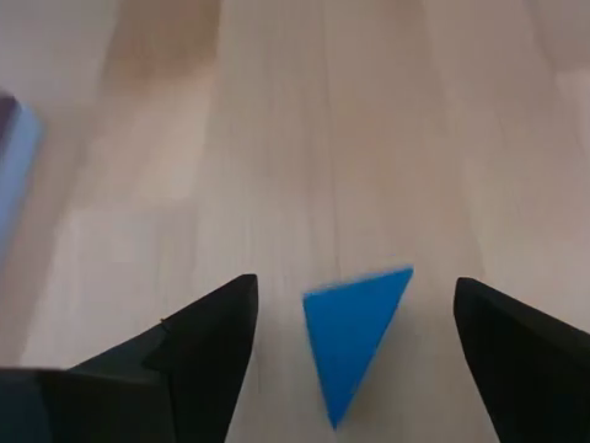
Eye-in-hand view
(1) Depth to point (192,177), please. In m, please. Roughly is fine.
Solution: 0.14 m
(2) From where this photo was taken, how far away is point (487,80), in m? Roughly is fine.
Solution: 0.16 m
(3) From this vantage point, how far off is point (540,330), in m? Roughly is fine.
Solution: 0.07 m
(4) How much distance separates the camera from point (178,209), in m? Roughly is fine.
Solution: 0.14 m
(5) what is distance of point (300,176) to the camera
In m, please. Roughly is fine.
Solution: 0.14 m
